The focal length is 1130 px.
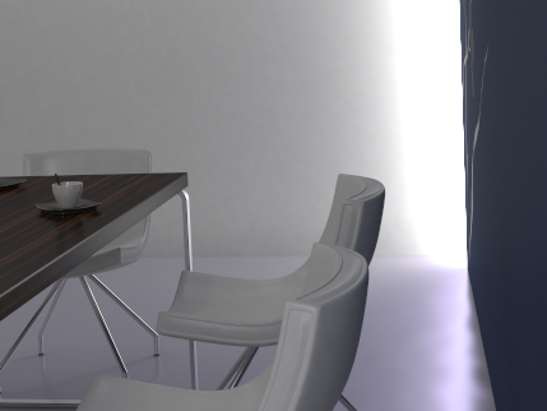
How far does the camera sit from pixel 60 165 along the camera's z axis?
4.36m

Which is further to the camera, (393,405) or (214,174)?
(214,174)

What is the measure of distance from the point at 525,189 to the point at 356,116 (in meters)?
3.74

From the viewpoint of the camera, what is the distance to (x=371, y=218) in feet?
9.65

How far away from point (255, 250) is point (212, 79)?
0.96 metres

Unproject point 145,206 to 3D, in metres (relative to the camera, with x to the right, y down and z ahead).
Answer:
(-0.35, 0.00, 3.13)

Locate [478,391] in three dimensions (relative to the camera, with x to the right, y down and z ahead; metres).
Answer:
(0.68, 0.62, 3.88)

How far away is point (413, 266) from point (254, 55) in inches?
54.7

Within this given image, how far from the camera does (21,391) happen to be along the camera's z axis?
13.2 feet

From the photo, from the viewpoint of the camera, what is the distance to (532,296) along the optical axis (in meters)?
2.27

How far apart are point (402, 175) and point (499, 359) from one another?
2.70 meters

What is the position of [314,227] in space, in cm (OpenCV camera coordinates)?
(22, 12, 615)

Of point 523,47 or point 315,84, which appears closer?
point 523,47

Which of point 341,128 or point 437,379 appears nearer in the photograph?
point 437,379

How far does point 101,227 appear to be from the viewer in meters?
2.71

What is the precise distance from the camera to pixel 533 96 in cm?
208

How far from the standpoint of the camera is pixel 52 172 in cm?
435

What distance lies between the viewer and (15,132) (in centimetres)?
628

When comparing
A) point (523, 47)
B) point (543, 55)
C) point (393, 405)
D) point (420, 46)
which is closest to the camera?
point (543, 55)

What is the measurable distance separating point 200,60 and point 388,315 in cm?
194

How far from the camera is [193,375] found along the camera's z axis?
3.76 m

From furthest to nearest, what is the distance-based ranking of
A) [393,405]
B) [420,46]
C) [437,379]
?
[420,46]
[437,379]
[393,405]

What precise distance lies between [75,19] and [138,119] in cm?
65
